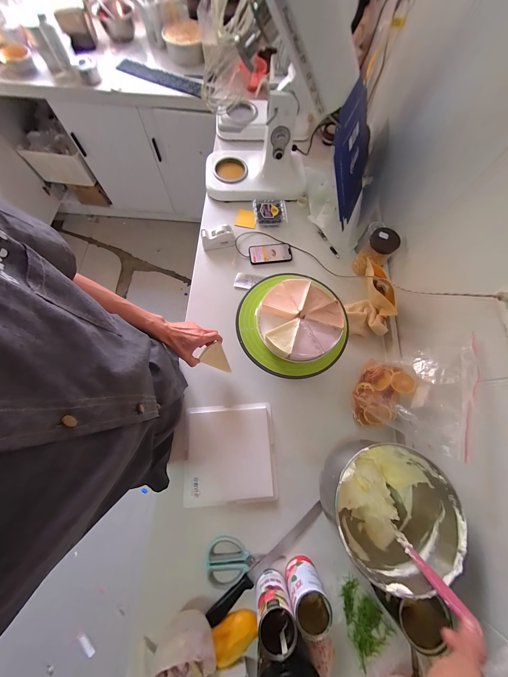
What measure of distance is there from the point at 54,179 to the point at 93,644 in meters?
2.180

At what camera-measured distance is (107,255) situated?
5.472ft

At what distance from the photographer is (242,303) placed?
0.617 meters

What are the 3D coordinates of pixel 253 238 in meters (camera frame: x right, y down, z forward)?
(-0.003, -0.364, 0.825)

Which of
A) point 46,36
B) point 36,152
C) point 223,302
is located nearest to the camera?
point 223,302

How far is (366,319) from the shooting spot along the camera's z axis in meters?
0.702

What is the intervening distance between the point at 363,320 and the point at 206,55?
1320 mm

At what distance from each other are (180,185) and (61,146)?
0.750 m

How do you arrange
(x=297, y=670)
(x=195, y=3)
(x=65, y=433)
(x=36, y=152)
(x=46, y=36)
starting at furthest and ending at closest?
(x=36, y=152) → (x=195, y=3) → (x=46, y=36) → (x=297, y=670) → (x=65, y=433)

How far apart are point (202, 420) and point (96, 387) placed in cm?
43.5

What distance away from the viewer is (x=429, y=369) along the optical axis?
48.0cm

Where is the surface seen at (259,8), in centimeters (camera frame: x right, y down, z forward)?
(1.1, -72.9, 50.1)

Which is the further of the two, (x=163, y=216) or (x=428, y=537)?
(x=163, y=216)

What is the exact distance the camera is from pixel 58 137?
4.513 ft

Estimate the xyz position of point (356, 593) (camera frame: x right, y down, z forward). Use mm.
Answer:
(233, 579, 514)

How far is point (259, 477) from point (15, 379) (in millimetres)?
569

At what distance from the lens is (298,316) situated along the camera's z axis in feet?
1.795

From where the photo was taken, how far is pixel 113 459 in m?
0.234

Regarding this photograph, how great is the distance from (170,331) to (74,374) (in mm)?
328

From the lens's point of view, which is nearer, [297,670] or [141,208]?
[297,670]

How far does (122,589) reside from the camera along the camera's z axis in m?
0.585

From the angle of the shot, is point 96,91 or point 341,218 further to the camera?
point 96,91

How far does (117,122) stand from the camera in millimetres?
1144
